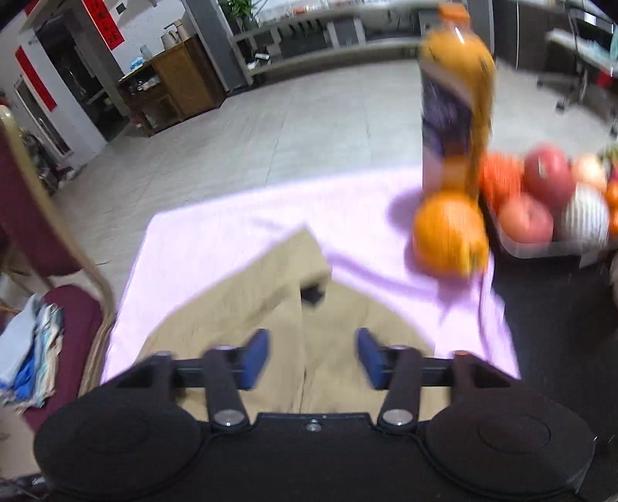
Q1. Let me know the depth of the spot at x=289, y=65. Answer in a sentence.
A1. Its depth is about 185.1 cm.

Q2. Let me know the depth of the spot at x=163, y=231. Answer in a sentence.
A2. Its depth is about 55.8 cm.

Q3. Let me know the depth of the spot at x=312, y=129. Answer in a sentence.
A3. Its depth is about 134.9 cm.

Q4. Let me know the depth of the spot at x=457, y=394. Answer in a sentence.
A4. Its depth is about 6.2 cm.

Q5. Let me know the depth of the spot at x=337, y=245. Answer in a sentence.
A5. Its depth is about 41.5 cm.

